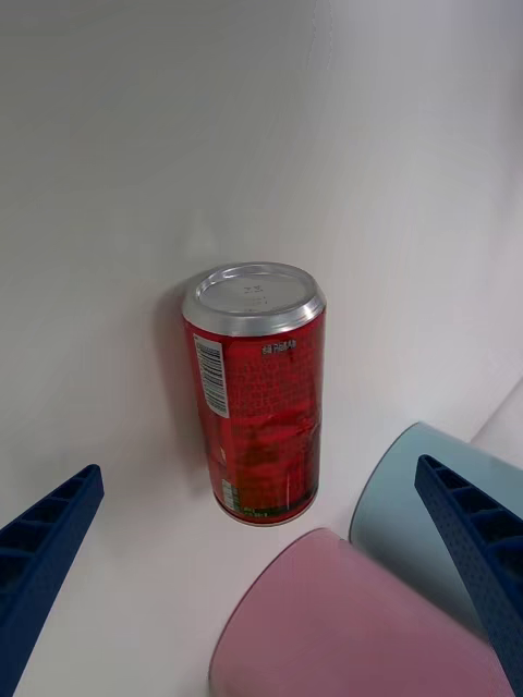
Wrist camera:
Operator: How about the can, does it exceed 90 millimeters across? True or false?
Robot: False.
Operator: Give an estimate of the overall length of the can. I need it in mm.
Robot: 109 millimeters.
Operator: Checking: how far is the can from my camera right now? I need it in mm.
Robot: 138 millimeters.
